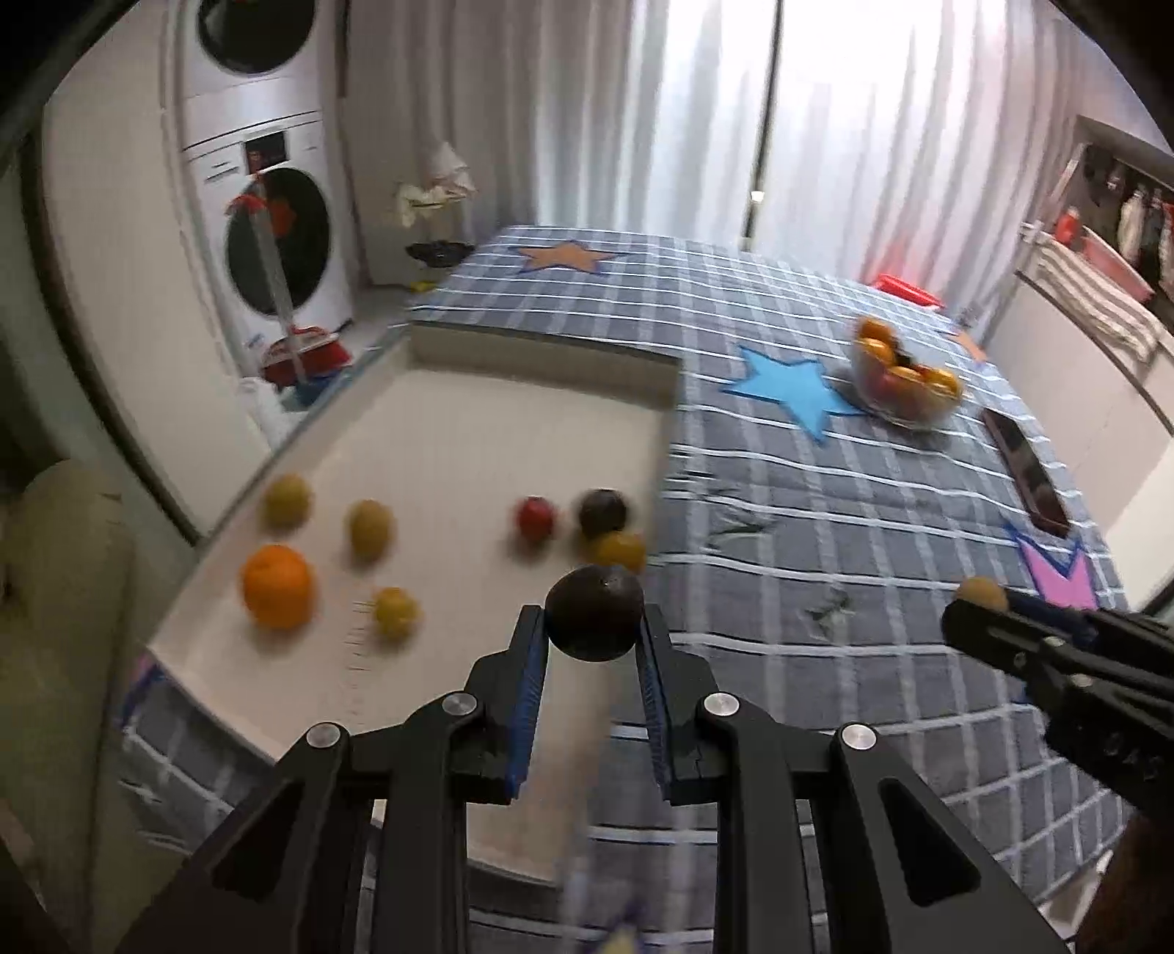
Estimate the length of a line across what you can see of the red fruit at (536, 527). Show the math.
Physical span ≈ 2.2 cm
Edge pixels: (536, 497), (536, 544)
Apparent span = 544 - 497 = 47 px
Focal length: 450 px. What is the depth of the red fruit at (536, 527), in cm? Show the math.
Depth = focal length · physical span / apparent span = 450 · 2.2 / 47 = 21.1 cm
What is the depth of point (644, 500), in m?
0.245
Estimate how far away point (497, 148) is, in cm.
124.4
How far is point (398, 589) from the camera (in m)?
0.176
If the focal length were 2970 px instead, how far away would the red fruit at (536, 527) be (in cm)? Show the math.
Depth = focal length · physical span / apparent span = 2970 · 2.2 / 47 = 139.0 cm
